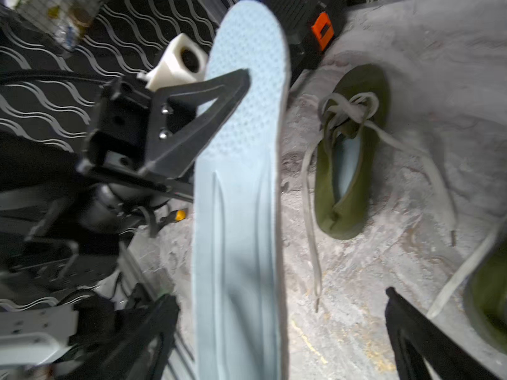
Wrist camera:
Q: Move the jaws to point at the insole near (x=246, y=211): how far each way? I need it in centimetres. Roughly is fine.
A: Correction is 2 cm left and 3 cm up.
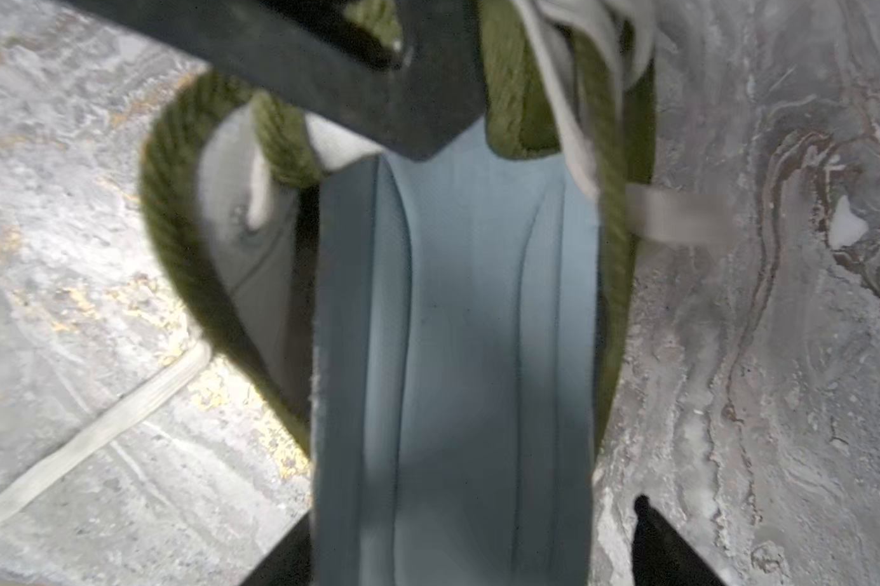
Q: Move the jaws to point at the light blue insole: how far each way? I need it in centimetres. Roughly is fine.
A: Correction is 0 cm right and 5 cm up.
